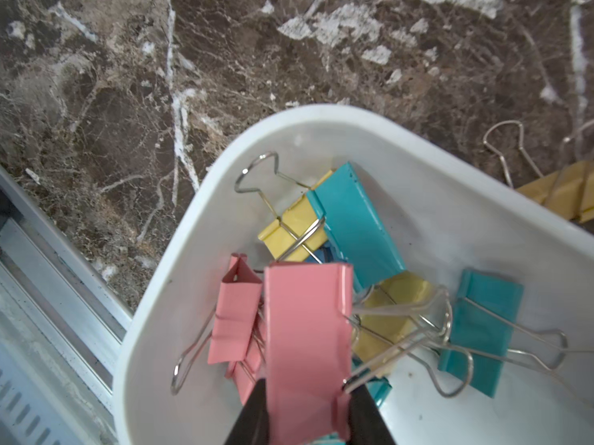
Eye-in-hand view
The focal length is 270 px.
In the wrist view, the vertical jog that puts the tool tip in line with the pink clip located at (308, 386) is 1.7 cm up.
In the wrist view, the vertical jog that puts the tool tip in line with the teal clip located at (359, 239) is 3.5 cm up.
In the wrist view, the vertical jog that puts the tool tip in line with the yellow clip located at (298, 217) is 3.6 cm up.
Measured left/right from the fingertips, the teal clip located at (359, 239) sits 2.4 cm right.
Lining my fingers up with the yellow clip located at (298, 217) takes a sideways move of 0.4 cm left.
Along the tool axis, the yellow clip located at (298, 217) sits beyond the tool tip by 6.5 cm.
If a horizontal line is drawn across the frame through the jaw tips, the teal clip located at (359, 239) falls above it.
